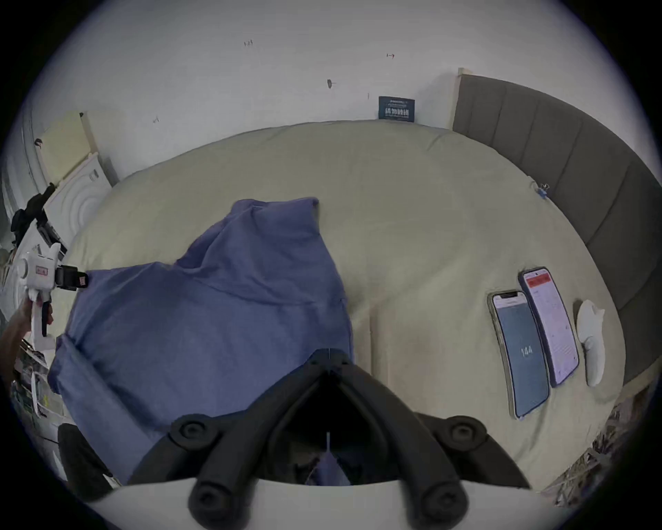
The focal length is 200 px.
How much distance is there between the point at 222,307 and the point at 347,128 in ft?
2.19

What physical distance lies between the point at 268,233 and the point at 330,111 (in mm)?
837

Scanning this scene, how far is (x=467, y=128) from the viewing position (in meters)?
0.54

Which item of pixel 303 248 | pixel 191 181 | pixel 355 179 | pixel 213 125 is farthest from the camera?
pixel 213 125

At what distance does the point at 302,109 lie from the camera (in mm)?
714

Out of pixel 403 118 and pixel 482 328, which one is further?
pixel 403 118

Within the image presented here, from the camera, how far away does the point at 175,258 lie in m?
0.23

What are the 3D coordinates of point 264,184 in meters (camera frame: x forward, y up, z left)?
(0.333, 0.151, 0.123)

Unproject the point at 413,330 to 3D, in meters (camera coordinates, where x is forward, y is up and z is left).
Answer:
(0.163, -0.059, -0.075)

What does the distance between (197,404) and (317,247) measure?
0.687 feet

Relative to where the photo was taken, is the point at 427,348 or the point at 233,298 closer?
the point at 427,348

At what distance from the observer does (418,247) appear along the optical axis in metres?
0.22

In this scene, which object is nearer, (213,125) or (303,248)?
(303,248)

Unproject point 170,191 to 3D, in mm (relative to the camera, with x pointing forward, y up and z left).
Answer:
(389, 200, 434)

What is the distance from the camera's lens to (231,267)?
0.668 ft

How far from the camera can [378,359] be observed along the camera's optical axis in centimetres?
15.0

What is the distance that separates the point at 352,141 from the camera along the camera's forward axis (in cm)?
46.2

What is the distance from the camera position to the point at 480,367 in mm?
132

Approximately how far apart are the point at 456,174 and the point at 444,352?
0.36 m

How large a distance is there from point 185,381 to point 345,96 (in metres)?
1.05

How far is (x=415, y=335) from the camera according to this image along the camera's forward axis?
159 millimetres

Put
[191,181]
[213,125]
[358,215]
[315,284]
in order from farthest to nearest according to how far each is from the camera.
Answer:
1. [213,125]
2. [191,181]
3. [358,215]
4. [315,284]

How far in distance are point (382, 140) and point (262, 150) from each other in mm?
343
